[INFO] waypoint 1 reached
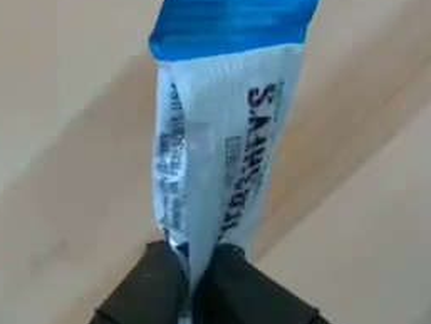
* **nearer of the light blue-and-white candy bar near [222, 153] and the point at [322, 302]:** the light blue-and-white candy bar near [222, 153]
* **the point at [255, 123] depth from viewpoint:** 9.4 centimeters
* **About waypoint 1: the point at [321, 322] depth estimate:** 7.5 centimeters
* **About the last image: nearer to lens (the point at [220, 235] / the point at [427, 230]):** the point at [220, 235]
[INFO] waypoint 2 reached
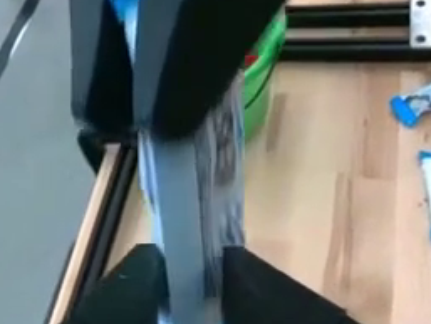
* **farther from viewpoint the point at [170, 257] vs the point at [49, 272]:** the point at [49, 272]
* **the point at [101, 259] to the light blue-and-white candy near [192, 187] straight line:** 47.3 centimeters
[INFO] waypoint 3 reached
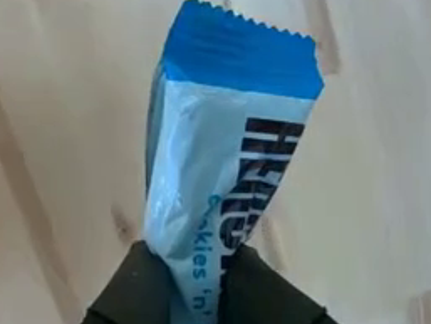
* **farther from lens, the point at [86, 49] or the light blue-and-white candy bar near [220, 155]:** the point at [86, 49]
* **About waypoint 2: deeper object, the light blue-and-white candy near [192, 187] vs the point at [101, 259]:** the point at [101, 259]
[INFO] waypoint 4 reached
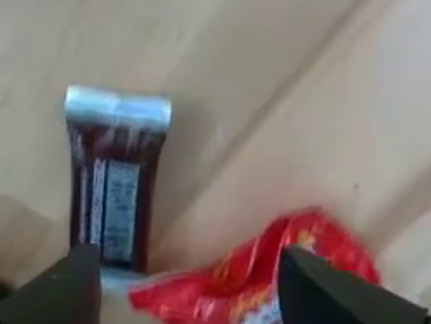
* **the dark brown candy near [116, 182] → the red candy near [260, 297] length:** 6.3 centimeters
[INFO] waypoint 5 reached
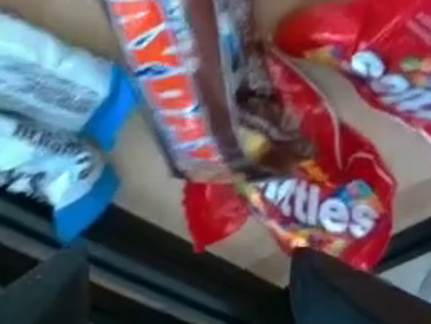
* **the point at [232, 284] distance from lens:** 22.9 centimeters
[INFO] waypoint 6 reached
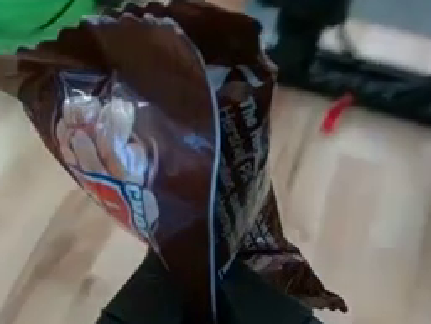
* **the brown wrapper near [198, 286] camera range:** 8.6 centimeters
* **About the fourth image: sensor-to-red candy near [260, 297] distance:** 18.3 centimeters
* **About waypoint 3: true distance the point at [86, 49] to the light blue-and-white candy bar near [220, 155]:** 18.8 centimeters
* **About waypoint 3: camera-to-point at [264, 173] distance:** 9.1 centimeters
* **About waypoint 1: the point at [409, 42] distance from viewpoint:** 17.0 centimeters
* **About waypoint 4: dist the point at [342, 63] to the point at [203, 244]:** 7.6 centimeters
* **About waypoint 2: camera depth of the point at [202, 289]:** 10.2 centimeters
